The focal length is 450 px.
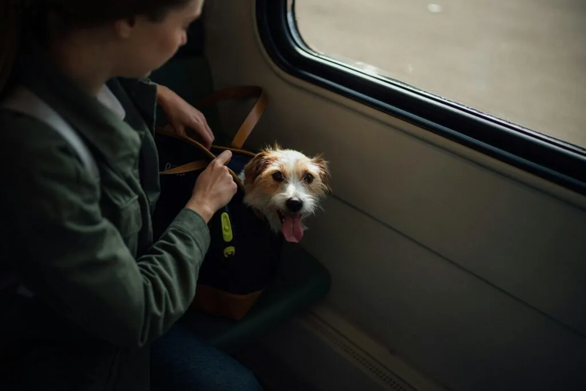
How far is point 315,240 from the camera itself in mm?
1487

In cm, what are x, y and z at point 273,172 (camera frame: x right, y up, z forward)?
(-4, 5, 104)

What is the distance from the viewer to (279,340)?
5.12ft

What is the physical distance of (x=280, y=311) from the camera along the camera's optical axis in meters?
1.21

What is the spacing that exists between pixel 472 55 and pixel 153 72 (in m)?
0.90

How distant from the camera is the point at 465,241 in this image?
112 centimetres

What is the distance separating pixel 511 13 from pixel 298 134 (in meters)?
0.64

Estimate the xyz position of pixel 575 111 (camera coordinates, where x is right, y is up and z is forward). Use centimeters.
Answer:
(64, 19, 102)

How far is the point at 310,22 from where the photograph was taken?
1.40 meters

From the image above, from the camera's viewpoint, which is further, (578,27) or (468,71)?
(468,71)

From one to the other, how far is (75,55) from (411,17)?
0.99 m

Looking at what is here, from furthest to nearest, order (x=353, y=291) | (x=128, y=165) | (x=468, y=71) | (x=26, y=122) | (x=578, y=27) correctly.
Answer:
(x=353, y=291) > (x=468, y=71) > (x=578, y=27) > (x=128, y=165) > (x=26, y=122)

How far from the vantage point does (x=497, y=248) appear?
3.49ft

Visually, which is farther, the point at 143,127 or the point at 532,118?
the point at 532,118

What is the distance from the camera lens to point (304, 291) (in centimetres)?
128

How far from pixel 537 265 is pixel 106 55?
0.96 m

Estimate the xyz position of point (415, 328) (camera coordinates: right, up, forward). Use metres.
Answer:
(0.36, -0.39, 1.33)

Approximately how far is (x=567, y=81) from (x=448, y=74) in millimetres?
284

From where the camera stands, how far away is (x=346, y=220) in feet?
4.45

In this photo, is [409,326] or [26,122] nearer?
[26,122]

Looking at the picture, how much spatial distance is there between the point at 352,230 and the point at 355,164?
220mm

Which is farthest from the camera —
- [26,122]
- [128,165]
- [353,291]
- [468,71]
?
[353,291]

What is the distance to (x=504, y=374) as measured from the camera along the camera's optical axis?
46.1 inches
